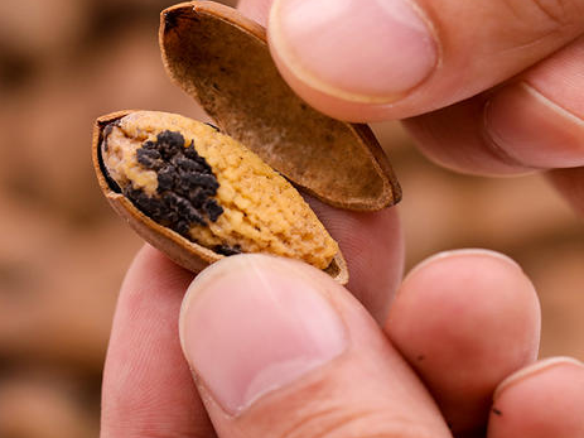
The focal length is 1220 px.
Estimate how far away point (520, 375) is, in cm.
11.3
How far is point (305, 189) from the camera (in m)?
0.131
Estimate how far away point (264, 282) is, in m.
0.108
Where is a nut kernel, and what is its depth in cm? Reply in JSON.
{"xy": [210, 188], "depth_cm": 12.1}
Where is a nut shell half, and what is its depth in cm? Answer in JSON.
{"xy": [158, 231], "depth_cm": 11.8}
